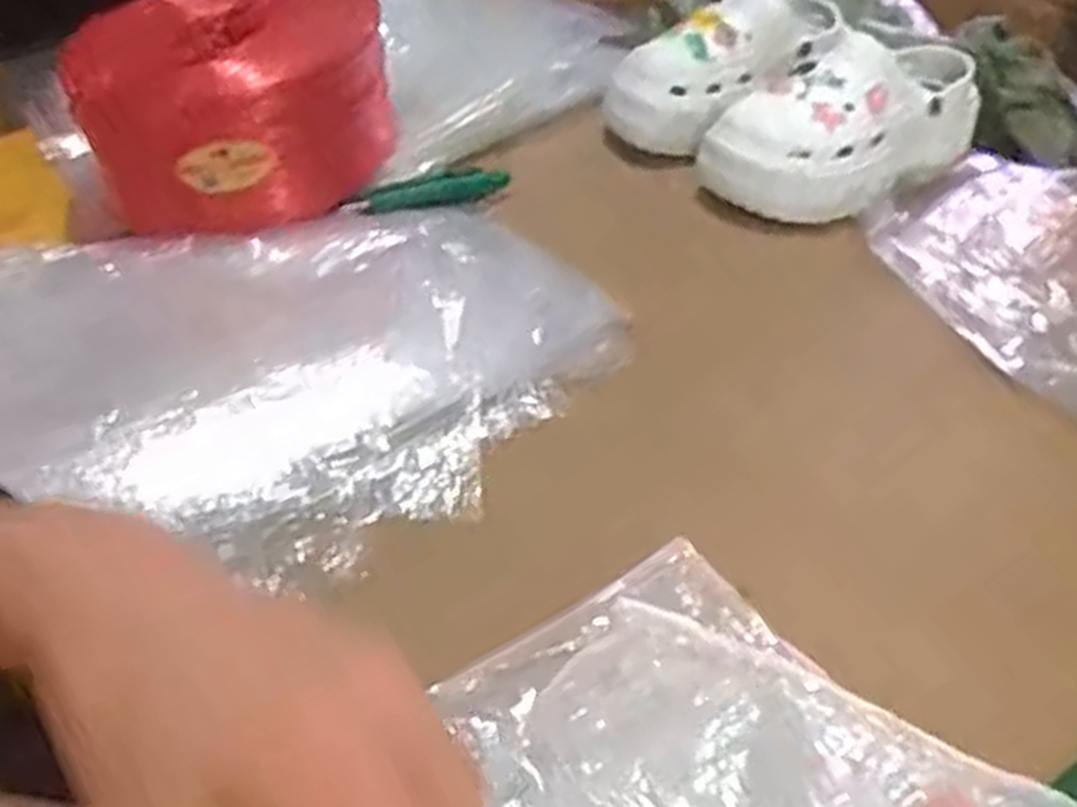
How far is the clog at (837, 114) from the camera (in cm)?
90.3
